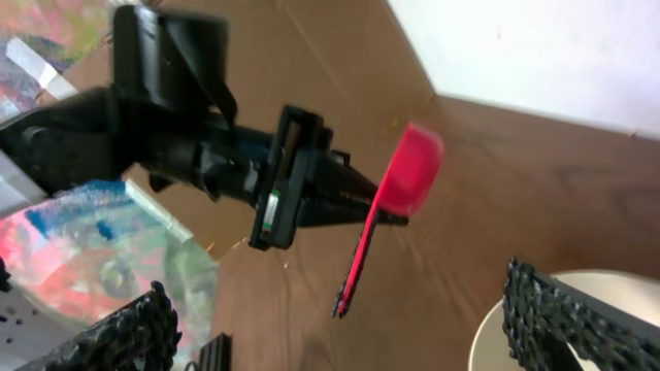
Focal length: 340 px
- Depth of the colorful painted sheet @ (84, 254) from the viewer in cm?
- 93.1 centimetres
